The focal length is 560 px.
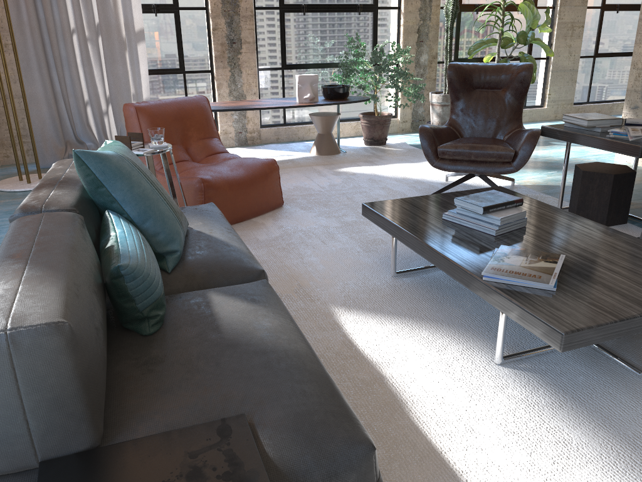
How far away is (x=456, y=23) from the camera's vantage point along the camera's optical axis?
680 cm

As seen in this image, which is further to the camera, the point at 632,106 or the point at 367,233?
the point at 632,106

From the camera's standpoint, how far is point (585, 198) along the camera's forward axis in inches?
139

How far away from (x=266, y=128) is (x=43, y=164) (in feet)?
7.67

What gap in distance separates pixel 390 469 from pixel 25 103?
4.42 m

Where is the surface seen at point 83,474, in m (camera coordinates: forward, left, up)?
(1.08, 0.46, -0.45)

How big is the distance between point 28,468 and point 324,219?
273 centimetres

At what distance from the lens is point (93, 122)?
551 cm

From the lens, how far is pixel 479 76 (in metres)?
4.37

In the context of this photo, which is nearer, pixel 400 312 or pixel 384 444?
pixel 384 444

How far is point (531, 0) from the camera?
605cm

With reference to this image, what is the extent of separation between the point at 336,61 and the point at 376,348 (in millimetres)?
4925

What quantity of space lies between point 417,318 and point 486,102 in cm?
256

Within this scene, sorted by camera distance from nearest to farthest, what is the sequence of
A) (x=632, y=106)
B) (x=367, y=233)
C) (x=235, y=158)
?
(x=367, y=233), (x=235, y=158), (x=632, y=106)

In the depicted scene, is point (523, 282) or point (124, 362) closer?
point (124, 362)

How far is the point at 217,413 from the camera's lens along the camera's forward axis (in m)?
1.27

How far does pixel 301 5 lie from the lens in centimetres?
609

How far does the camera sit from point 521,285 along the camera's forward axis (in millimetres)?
2005

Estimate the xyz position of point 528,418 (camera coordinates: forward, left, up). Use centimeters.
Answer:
(180, -67, -57)

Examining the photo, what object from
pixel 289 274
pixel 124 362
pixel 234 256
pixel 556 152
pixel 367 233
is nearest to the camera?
pixel 124 362

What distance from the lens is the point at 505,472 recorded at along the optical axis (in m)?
1.59

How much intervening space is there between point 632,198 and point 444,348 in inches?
109

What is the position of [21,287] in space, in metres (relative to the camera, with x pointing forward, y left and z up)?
(1.19, 0.64, -0.10)
